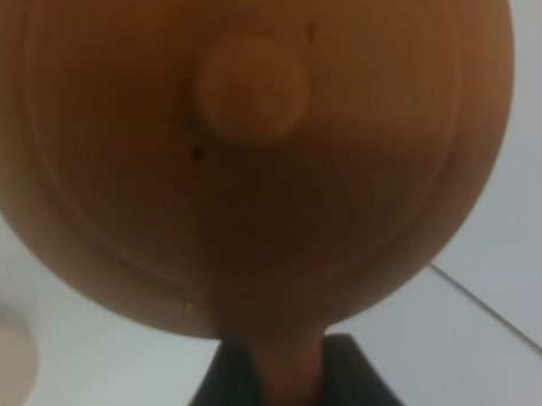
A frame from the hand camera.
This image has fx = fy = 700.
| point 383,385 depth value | 96 millimeters |
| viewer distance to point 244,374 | 101 millimeters |
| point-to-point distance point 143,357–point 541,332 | 210 millimeters |
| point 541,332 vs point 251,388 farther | point 541,332 |
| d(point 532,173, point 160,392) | 265 millimeters |
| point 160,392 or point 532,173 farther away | point 160,392 |
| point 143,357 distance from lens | 394 millimeters |
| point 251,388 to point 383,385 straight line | 18 millimeters |
